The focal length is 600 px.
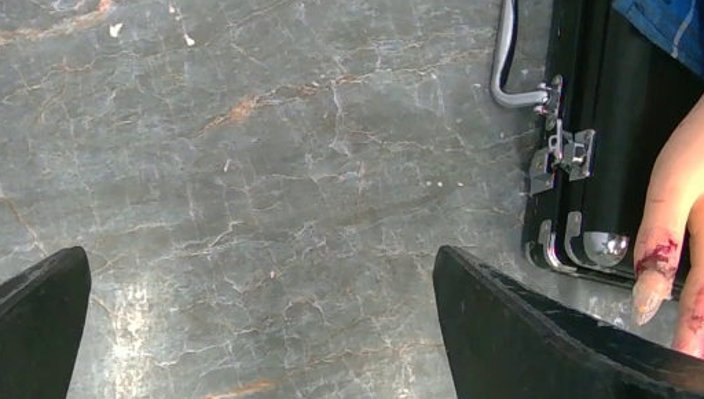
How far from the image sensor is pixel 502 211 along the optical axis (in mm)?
398

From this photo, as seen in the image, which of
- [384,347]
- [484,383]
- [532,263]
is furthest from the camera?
[532,263]

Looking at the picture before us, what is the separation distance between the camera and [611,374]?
0.268 feet

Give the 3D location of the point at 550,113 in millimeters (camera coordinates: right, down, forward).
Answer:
(118, -52, 376)

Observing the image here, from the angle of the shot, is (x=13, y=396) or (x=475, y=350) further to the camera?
(x=475, y=350)

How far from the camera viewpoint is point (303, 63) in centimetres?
38.3

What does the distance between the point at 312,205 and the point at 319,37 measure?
0.365 ft

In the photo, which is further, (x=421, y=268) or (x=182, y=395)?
(x=421, y=268)

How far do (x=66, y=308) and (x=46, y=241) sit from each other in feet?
0.780

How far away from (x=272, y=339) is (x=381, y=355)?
0.218ft

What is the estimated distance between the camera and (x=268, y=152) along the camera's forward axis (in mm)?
370

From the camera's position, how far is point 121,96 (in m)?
0.353

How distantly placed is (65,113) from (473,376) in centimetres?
30.9

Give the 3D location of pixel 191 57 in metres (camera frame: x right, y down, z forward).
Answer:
(-0.103, -0.091, 0.367)

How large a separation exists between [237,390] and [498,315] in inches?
10.40

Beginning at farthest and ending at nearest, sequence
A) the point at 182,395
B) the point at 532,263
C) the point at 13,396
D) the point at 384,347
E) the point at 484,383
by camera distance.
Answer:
the point at 532,263 > the point at 384,347 > the point at 182,395 > the point at 484,383 > the point at 13,396

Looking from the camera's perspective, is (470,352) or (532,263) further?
(532,263)

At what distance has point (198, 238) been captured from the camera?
1.154 feet

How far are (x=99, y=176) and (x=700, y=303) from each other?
32.0cm

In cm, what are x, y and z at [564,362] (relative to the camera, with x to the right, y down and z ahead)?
(3.0, 2.4, 9.1)

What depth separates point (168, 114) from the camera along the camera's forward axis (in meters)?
0.358

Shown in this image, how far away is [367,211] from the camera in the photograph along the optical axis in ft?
1.241

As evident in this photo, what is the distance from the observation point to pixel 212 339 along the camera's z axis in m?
0.345
